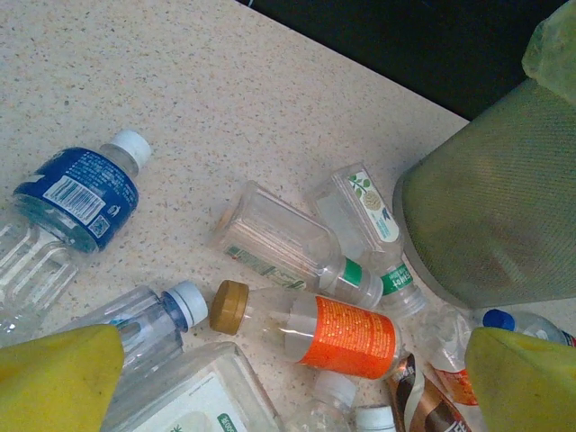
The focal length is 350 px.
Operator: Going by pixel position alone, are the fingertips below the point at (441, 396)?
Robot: Nope.
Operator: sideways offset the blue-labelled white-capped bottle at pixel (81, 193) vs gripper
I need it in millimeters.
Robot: Left: 133 millimeters.
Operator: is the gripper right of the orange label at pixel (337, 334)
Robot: Nope.
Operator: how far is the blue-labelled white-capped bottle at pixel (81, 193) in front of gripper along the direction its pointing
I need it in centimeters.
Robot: Approx. 13.0 centimeters.
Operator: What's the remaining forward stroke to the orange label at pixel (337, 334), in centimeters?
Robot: Approx. 13.4 centimeters.
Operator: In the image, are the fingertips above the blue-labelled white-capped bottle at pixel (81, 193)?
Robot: Nope.
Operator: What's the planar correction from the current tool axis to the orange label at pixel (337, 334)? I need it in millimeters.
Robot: Right: 34 millimeters, then down: 133 millimeters.
